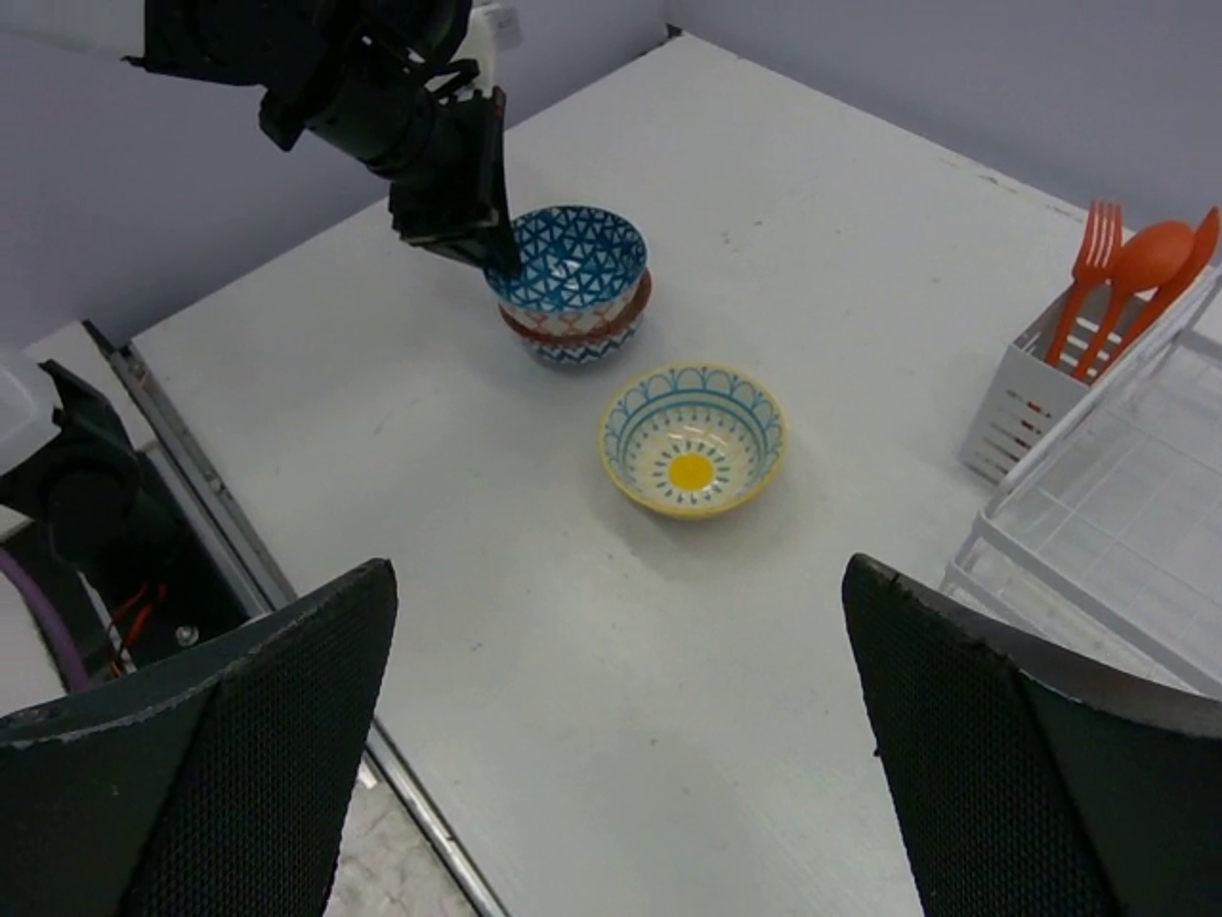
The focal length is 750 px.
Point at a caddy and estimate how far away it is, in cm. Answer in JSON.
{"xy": [1041, 392], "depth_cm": 42.3}
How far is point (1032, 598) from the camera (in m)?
0.455
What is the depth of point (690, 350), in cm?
60.1
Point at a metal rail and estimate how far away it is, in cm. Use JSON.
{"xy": [251, 560], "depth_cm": 52.6}
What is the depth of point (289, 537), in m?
0.536
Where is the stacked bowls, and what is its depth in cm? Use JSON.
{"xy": [569, 287], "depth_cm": 58.5}
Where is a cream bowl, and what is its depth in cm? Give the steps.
Location: (692, 440)
Opposite edges: (600, 442), (785, 442)
Apparent span = 785 - 600 = 185 px
Actual span ~ 12.0 cm
Depth = focal length * actual span / apparent span = 750 * 12.0 / 185 = 48.6 cm
